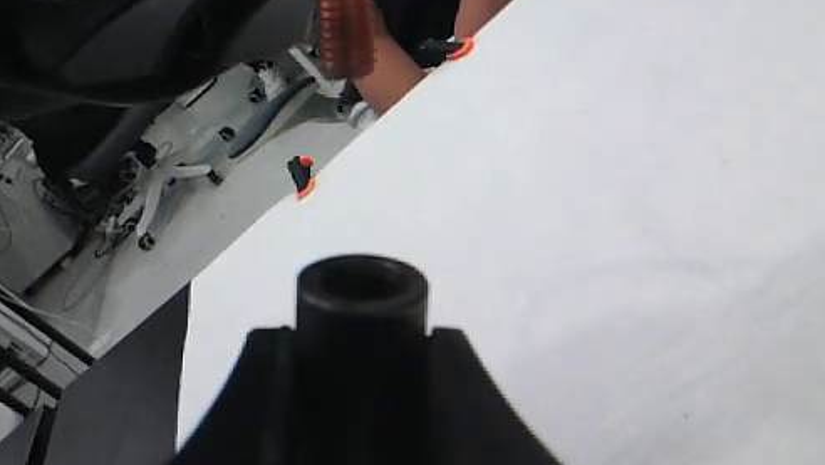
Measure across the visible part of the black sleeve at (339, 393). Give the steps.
Actual size: about 1.7 cm
Opposite edges: (290, 392), (426, 397)
Size in the image = sqrt((426 - 290)^2 + (397 - 392)^2) = 136 px
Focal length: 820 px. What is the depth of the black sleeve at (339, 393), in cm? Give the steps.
Distance from the camera = focal length * actual size / size in the image = 820 * 1.7 / 136 = 10.2 cm
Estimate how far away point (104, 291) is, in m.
3.501
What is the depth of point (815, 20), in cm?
39.8
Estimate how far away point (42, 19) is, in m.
0.141
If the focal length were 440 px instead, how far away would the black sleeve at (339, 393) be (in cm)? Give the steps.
Distance from the camera = focal length * actual size / size in the image = 440 * 1.7 / 136 = 5.5 cm
